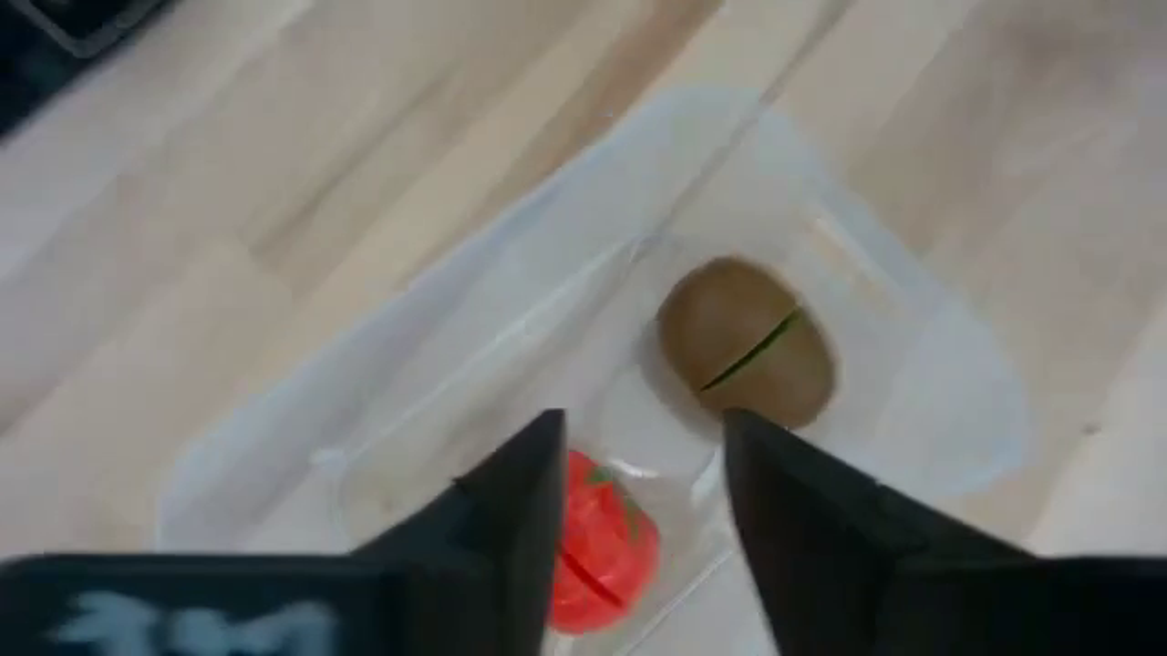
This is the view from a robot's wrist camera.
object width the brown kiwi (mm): 64
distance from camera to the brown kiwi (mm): 189
